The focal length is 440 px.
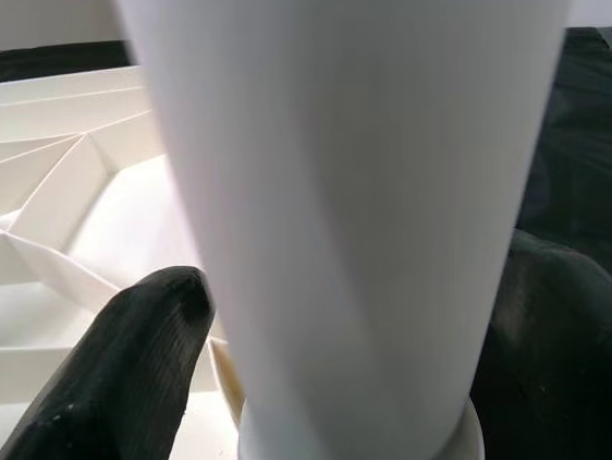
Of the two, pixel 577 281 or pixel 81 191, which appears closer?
pixel 577 281

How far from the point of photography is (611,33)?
367 millimetres

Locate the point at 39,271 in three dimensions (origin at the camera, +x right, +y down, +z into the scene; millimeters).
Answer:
(-136, 21, 223)

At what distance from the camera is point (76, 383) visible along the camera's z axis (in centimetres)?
5.7

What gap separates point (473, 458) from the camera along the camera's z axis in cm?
8.2

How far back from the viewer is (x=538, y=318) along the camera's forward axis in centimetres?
7.0

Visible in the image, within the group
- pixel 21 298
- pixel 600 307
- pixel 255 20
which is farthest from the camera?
pixel 21 298

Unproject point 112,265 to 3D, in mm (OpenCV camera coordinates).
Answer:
(-98, 18, 223)

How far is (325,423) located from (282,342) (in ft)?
0.05

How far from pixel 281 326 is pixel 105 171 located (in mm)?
270

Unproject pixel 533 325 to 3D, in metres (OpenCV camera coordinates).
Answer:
(0.036, 0.015, 0.071)

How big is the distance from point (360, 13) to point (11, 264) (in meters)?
0.24

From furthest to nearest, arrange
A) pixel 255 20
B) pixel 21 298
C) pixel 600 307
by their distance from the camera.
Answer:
1. pixel 21 298
2. pixel 600 307
3. pixel 255 20

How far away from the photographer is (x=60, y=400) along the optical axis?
0.06 m

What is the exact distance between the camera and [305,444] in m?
0.07

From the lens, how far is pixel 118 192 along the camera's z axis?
0.913 feet

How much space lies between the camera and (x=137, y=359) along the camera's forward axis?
0.06 metres

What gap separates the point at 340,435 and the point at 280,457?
1.6 centimetres

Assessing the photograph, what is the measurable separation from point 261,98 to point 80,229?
24.3cm

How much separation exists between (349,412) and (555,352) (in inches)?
1.27

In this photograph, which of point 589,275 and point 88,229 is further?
point 88,229

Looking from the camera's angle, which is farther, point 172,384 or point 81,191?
point 81,191

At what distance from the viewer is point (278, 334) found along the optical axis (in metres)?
0.06
